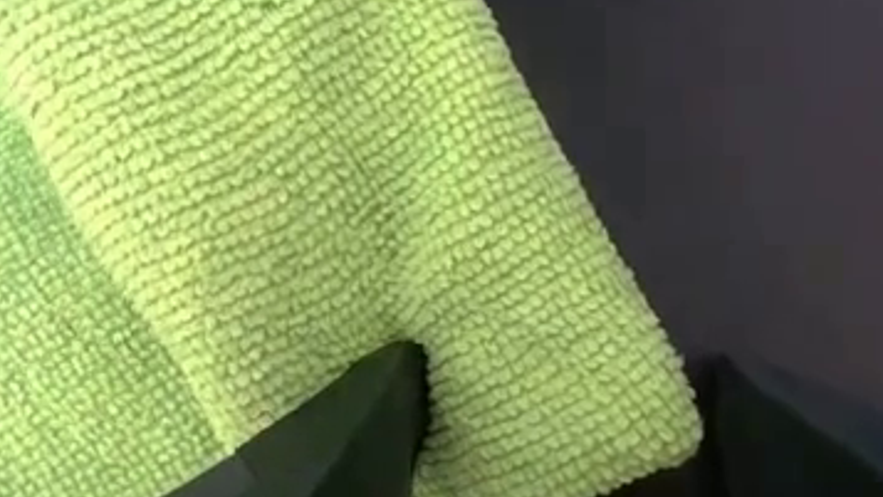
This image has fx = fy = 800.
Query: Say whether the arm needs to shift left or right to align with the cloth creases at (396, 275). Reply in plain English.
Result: Easy: left.
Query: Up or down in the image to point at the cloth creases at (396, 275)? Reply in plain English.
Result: Up, toward the cloth creases at (396, 275).
